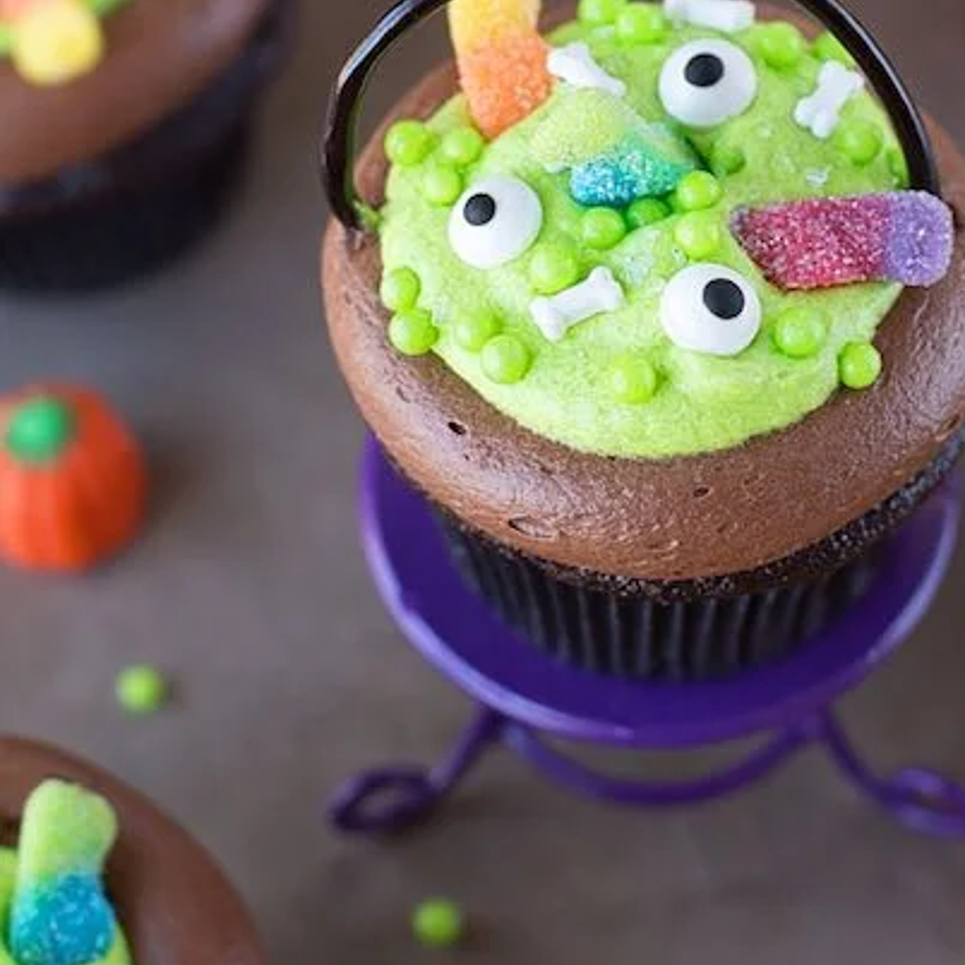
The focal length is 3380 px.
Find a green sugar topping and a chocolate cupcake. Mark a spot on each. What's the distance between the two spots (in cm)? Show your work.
Green sugar topping: at (639, 234), depth: about 33.5 cm
Chocolate cupcake: at (656, 301), depth: about 33.3 cm
Gap in the image plane: about 0.7 cm
Depth gap = 33.5 - 33.3 = 0.2 cm
Total distance = sqrt(gap in the image plane^2 + depth gap^2) = sqrt(0.7^2 + 0.2^2) = 0.7 cm
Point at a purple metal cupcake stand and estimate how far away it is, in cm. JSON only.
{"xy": [637, 709], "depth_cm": 37.1}
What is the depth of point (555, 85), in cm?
34.7
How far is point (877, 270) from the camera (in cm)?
33.6
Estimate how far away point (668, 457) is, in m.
0.333
